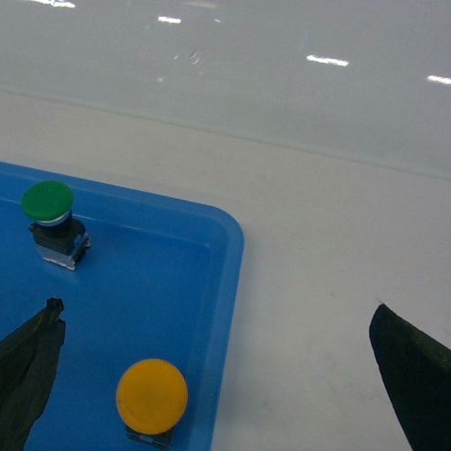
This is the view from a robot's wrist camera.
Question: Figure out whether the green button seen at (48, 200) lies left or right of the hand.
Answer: left

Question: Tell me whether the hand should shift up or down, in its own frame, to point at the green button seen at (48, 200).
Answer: Move down.

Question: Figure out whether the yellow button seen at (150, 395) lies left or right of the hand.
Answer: left

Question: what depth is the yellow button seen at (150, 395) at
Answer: Roughly 202 millimetres from the viewpoint.

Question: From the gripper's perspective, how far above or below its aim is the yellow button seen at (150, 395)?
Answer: Estimate: 104 millimetres down.

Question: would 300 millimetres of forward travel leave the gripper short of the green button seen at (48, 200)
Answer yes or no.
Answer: No.

